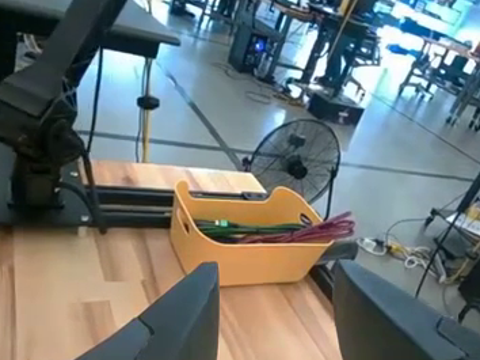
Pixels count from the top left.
how far is the yellow bin at 251,262 in front of gripper along the direction its pointing
=> 38.0cm
